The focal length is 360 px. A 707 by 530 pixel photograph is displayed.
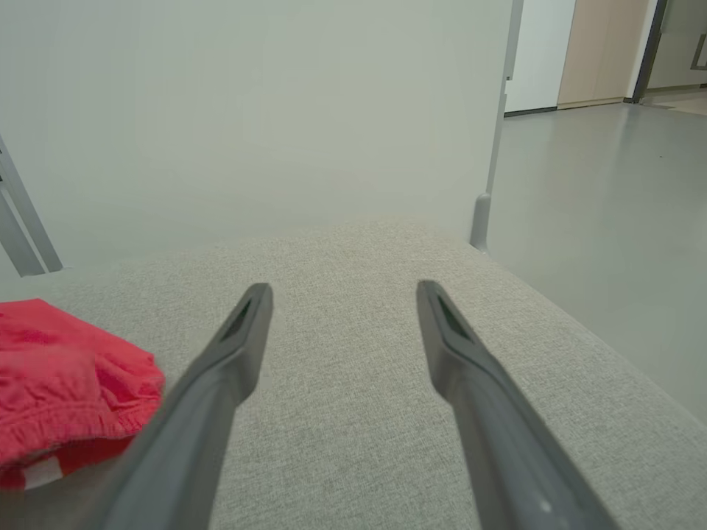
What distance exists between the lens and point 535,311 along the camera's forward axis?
13.06 inches

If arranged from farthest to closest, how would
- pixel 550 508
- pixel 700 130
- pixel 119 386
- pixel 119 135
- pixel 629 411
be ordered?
pixel 700 130 → pixel 119 135 → pixel 629 411 → pixel 119 386 → pixel 550 508

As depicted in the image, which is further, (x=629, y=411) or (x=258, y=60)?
(x=258, y=60)

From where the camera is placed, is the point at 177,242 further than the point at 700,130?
No

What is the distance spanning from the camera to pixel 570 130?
9.371ft

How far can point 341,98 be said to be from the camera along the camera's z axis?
0.716m

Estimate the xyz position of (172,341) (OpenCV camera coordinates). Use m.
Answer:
(-0.146, 0.062, 0.284)

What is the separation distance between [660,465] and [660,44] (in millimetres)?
4963

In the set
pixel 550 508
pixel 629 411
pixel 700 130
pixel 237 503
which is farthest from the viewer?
pixel 700 130

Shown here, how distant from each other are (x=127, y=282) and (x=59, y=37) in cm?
45.5

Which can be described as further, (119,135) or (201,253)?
(119,135)

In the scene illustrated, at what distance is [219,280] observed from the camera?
1.199ft

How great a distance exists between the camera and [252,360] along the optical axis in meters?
0.086

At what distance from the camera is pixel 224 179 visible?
0.708 m

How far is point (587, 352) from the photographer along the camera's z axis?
29.0 centimetres

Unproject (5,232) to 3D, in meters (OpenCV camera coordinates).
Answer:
(-0.639, -0.059, 0.611)

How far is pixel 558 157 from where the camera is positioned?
2.318m

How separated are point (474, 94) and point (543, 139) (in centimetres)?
225.3

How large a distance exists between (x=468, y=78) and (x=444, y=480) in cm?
80.7

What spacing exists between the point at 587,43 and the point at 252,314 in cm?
436.7

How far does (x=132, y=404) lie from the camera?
0.688 ft

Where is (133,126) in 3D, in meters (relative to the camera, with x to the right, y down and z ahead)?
(-0.386, -0.243, 0.610)

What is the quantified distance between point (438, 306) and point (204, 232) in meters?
0.732
